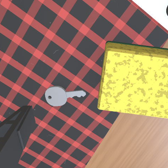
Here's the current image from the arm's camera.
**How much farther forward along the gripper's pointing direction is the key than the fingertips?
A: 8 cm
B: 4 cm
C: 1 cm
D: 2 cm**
A

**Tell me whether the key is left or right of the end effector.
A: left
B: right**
A

